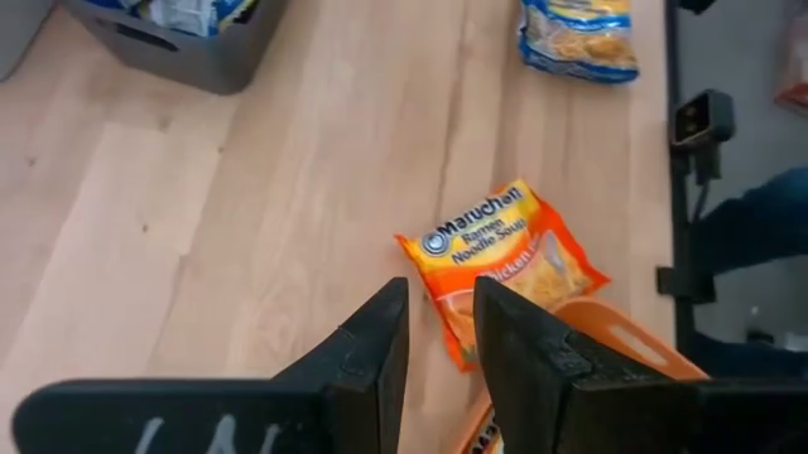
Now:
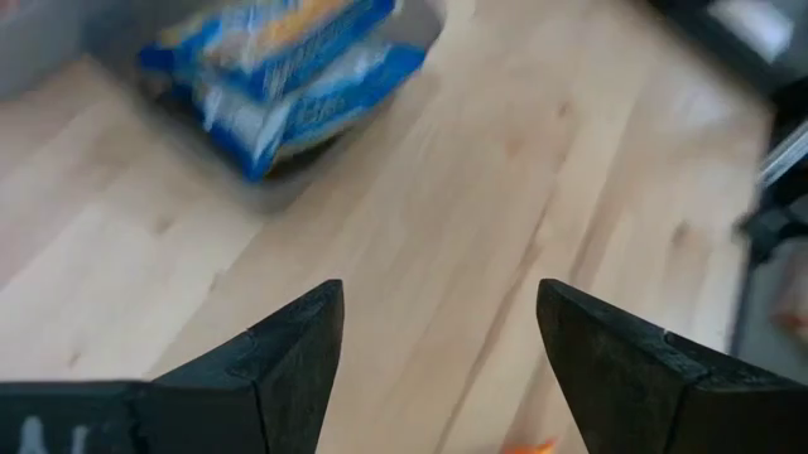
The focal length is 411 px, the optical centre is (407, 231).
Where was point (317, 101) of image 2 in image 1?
out of view
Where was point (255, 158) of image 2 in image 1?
[205, 37]
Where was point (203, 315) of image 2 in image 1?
[220, 174]
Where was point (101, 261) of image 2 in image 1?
[131, 162]
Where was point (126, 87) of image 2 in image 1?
[90, 34]
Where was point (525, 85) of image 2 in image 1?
out of view
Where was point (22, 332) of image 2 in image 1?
[100, 221]
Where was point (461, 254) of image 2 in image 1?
[403, 72]
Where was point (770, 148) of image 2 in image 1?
out of view
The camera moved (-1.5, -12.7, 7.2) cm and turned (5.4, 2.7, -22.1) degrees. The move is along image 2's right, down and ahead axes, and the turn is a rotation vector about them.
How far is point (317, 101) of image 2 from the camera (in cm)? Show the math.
Same point in image 1: out of view, so can't triangulate
Depth by eye ≈ 25.3 cm
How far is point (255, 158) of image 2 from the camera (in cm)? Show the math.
Same point in image 1: (205, 37)
Lens distortion: small
Without the rotation = (205, 37) rotated by (-5.4, -2.7, 22.1) degrees = (270, 16)
Shift in y = 16 - 158 = -142 px
Pixels from centre = 16 - 231 = -215 px
Depth = (focal length × move down - pixels from centre × move ahead) / shift = (411 × (-12.7) - (-215) × 7.2) / (-142) = (-5219.7 - (-1548)) / (-142) = -3671.7 / (-142) = 25.9 cm
